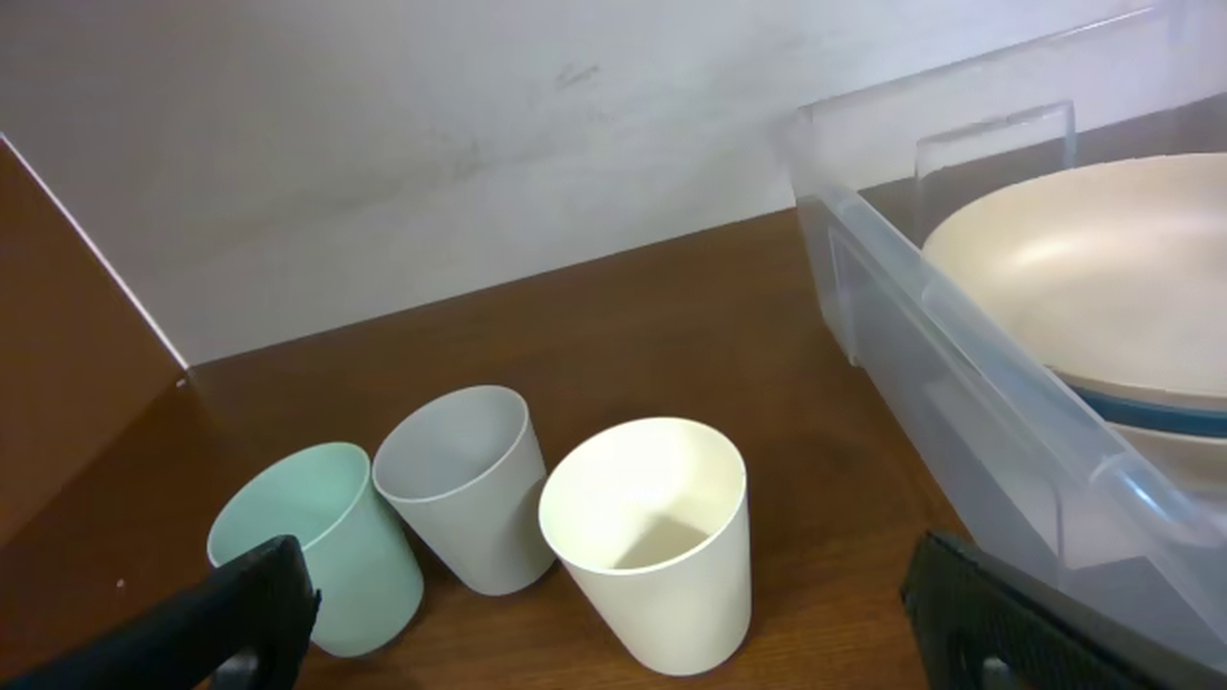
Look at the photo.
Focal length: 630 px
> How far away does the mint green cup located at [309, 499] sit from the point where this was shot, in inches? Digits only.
12.6
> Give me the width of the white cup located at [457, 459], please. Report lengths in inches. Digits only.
2.7
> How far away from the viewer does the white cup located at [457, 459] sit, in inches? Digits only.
12.9
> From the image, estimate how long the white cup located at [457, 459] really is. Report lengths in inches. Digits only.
3.9
